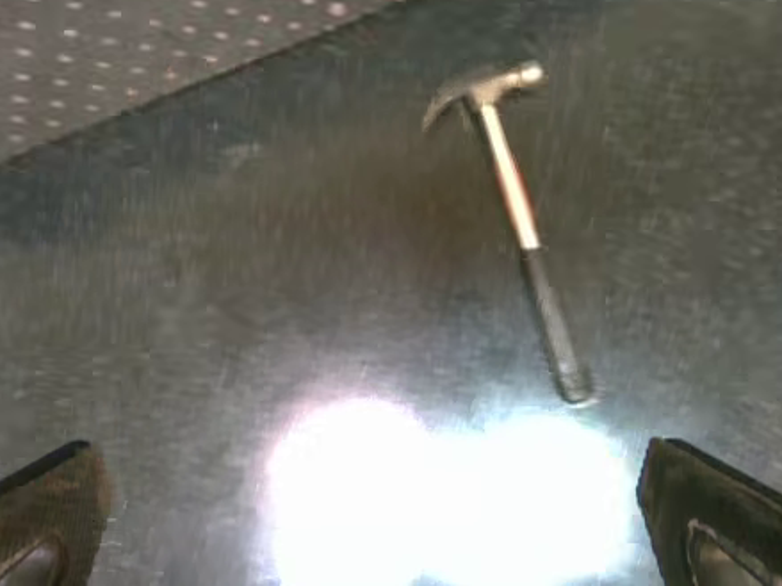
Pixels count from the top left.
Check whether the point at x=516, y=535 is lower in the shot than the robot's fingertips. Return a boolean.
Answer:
true
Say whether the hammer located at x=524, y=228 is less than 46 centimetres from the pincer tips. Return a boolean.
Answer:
true
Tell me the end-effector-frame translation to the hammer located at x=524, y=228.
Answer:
right 7.7 centimetres, down 5.6 centimetres and forward 21.7 centimetres
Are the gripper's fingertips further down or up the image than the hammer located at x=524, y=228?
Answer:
down
